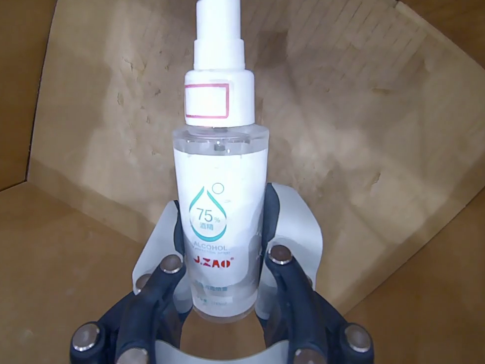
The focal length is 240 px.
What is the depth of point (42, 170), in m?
0.179
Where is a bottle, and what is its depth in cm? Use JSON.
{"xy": [221, 149], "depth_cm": 8.4}
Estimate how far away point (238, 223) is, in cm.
9.8
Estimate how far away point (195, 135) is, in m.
0.087
